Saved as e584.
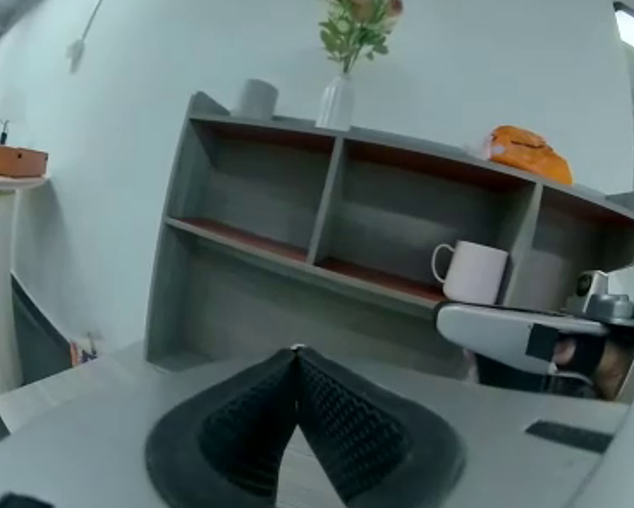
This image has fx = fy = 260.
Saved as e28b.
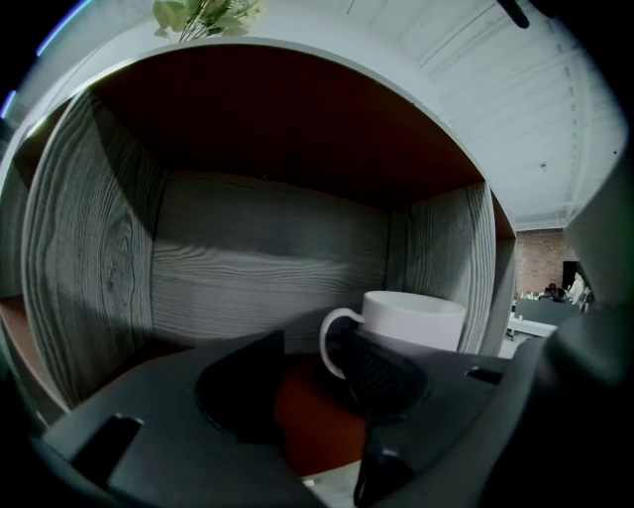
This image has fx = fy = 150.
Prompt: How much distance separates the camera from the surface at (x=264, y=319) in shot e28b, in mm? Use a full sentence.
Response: Relative to the camera, the surface at (x=264, y=319) in shot e28b sits at a depth of 157 mm.

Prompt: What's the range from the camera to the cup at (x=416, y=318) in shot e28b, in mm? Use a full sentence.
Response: Measured from the camera, the cup at (x=416, y=318) in shot e28b is 85 mm away.

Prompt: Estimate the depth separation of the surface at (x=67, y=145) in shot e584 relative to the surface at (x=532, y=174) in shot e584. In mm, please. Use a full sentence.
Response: Relative to the camera, the surface at (x=67, y=145) in shot e584 is deeper than the surface at (x=532, y=174) in shot e584 by 416 mm.

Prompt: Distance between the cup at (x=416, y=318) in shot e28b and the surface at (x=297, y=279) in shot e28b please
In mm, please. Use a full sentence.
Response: The 3D distance between the cup at (x=416, y=318) in shot e28b and the surface at (x=297, y=279) in shot e28b comes to 122 mm.

